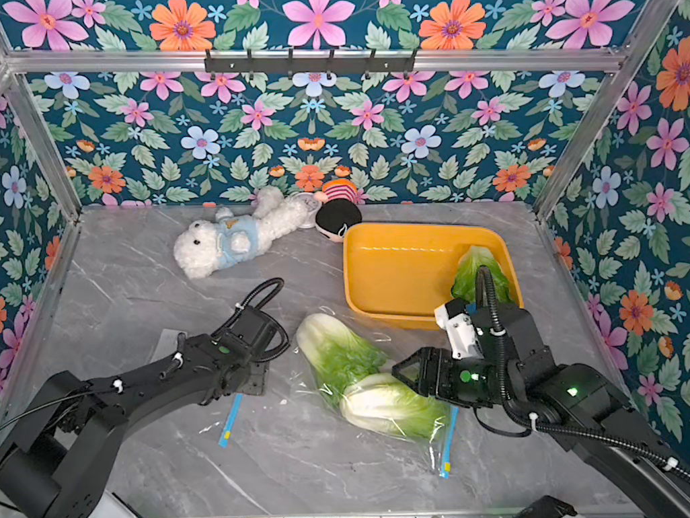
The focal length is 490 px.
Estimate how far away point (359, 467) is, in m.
0.842
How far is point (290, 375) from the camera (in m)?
0.890
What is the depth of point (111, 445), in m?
0.452
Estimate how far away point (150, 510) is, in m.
0.809
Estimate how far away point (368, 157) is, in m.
1.153
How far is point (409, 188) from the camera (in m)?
1.221
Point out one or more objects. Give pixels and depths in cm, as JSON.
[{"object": "white plush bunny blue shirt", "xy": [201, 248], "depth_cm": 104.0}, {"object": "black striped plush toy", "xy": [338, 208], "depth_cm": 113.4}]
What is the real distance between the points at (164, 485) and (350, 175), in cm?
77.2
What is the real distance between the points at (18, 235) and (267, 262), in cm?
53.2
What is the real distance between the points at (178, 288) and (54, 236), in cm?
37.2
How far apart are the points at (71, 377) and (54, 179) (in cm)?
80.8
